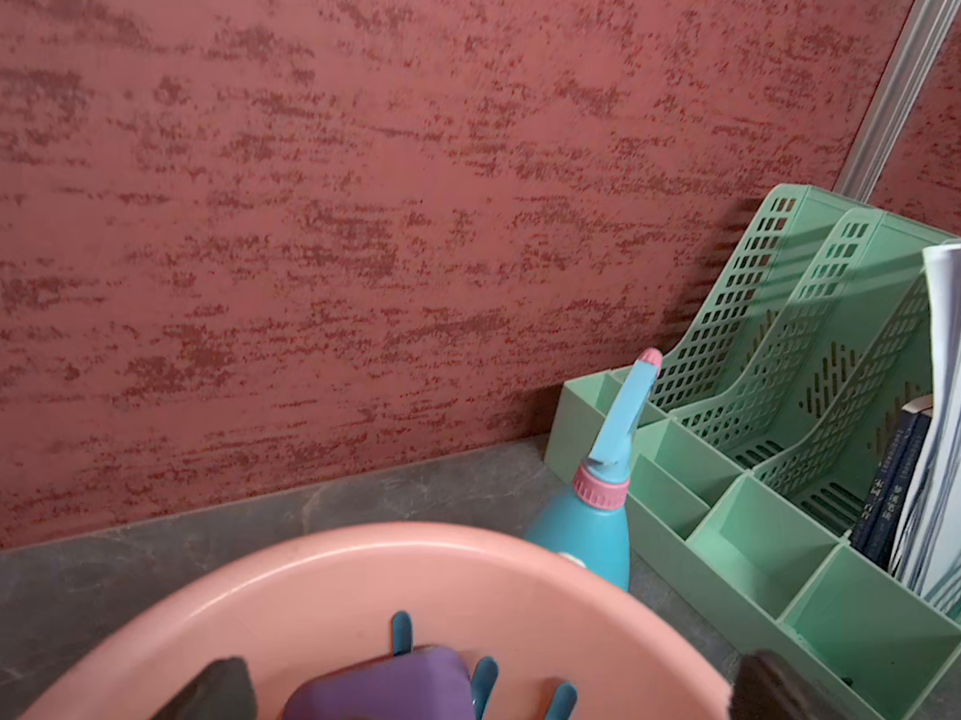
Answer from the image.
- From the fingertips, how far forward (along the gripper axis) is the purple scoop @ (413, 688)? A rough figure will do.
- Approx. 0.07 m.
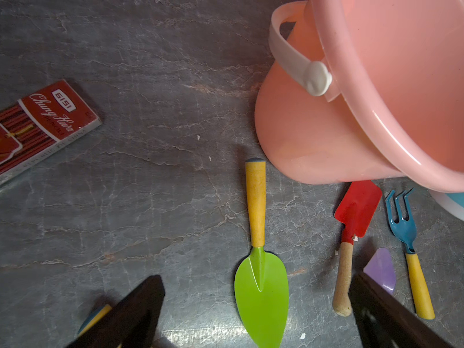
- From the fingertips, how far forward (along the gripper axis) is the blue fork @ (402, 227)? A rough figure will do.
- Approx. 0.22 m.
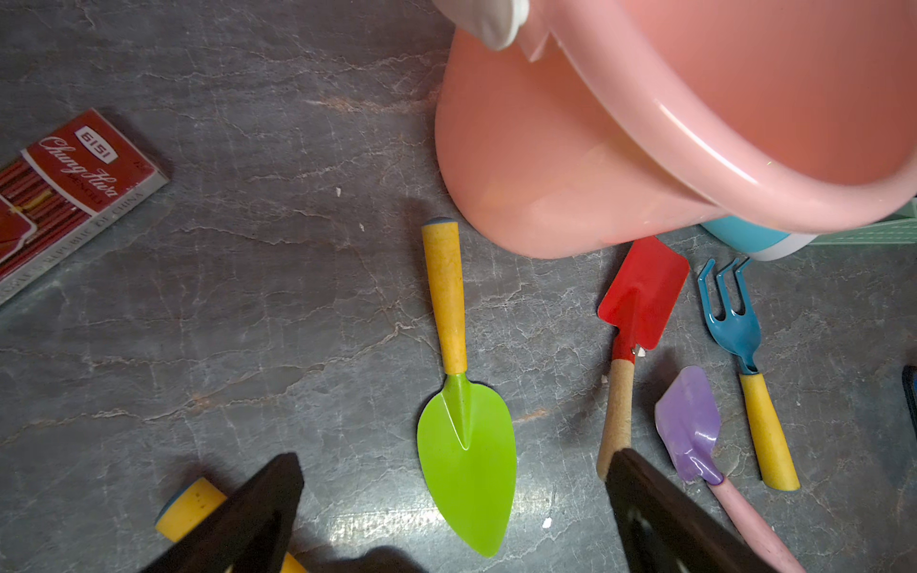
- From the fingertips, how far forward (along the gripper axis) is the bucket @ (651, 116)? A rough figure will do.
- Approx. 0.03 m.
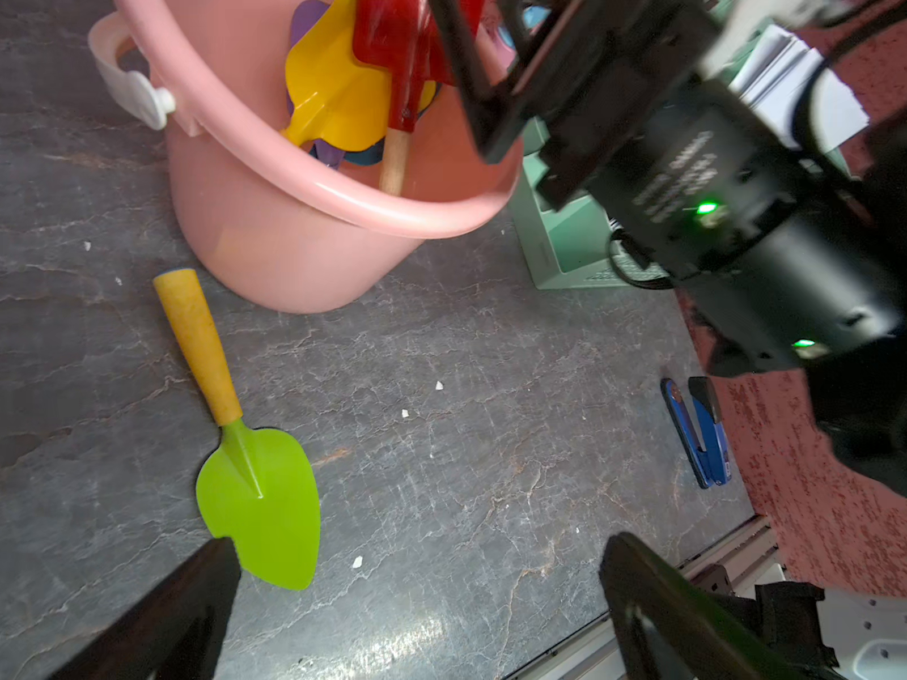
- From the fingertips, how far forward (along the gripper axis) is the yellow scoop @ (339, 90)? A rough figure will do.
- Approx. 0.24 m.
